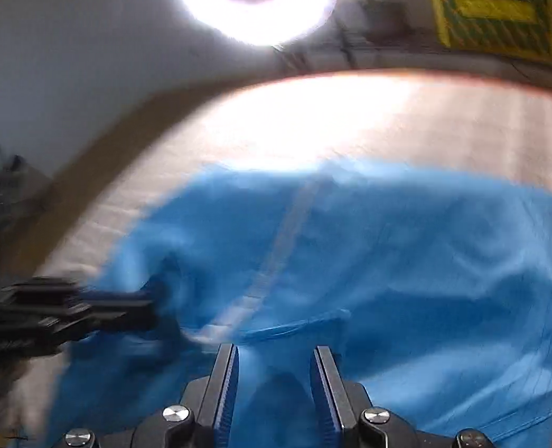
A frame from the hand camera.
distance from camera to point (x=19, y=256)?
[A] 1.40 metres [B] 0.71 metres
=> A
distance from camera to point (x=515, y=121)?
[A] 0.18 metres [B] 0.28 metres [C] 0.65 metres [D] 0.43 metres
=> B
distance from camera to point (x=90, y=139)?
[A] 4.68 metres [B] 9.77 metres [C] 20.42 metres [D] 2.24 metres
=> D
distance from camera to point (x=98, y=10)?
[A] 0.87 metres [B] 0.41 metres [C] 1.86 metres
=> C
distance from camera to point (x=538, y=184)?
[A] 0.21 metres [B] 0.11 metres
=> A
